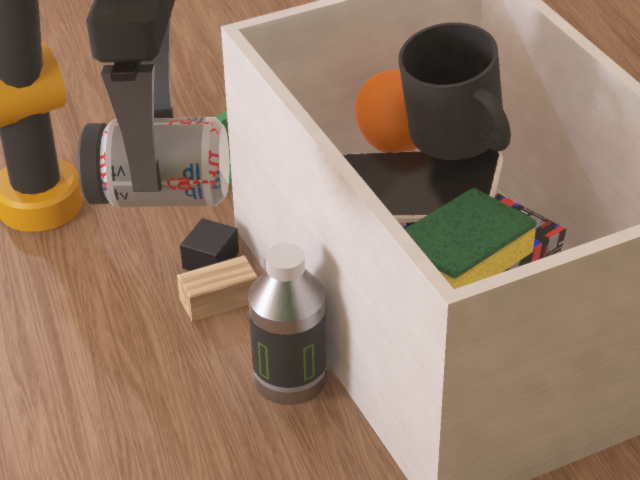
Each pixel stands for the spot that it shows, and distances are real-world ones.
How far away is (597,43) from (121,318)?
64.5 cm

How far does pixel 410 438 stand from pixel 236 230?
0.30m

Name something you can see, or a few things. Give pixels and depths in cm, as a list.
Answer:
- block [216,288]: 119.9 cm
- mug [453,107]: 109.9 cm

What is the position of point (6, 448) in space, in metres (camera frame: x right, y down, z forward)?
(-0.249, 0.165, 1.105)

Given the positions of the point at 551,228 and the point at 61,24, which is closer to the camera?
the point at 551,228

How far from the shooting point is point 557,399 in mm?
1025

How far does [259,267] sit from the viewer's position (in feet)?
4.15

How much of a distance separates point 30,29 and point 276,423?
0.39 meters

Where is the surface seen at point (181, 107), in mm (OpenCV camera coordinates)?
(-145, -139, 1458)

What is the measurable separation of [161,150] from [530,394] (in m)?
0.32

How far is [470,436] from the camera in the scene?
3.291ft

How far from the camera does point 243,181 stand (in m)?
1.24

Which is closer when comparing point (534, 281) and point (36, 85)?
point (534, 281)

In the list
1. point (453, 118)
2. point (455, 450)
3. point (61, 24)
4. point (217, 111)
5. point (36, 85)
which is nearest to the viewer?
point (455, 450)

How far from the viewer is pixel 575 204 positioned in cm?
121.8

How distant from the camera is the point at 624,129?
111.2 centimetres

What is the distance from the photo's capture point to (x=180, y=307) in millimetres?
1226

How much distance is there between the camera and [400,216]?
45.51 inches
